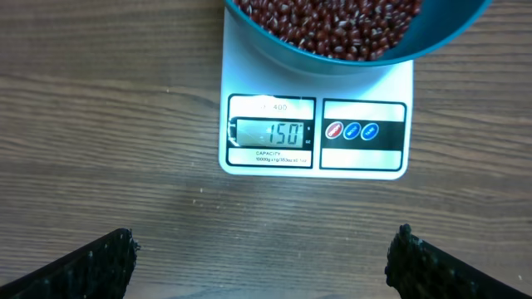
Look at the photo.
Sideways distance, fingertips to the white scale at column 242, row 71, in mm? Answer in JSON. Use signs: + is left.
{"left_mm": 19}
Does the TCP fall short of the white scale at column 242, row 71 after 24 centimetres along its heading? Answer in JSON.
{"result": false}
